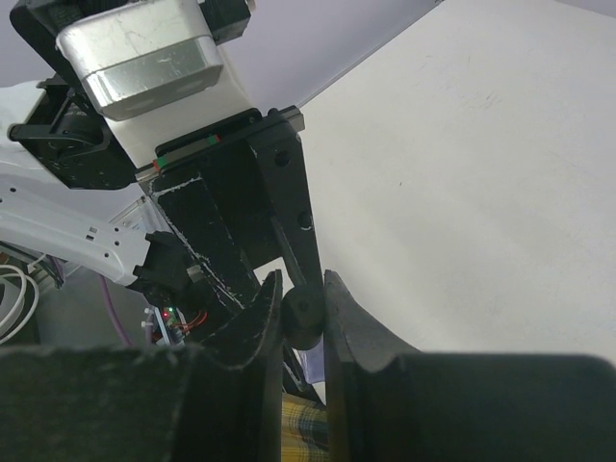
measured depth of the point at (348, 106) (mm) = 700
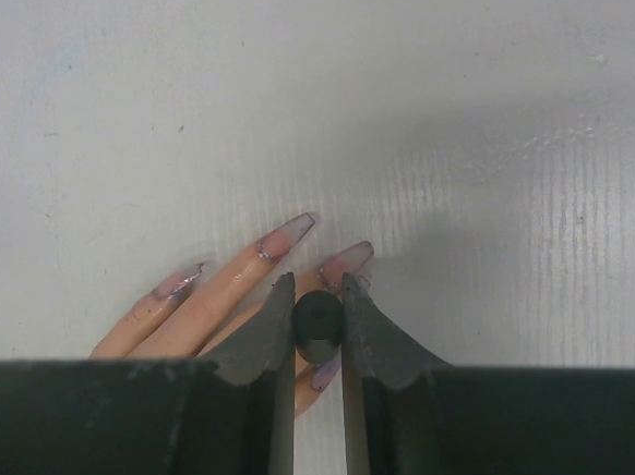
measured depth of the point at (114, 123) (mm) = 208
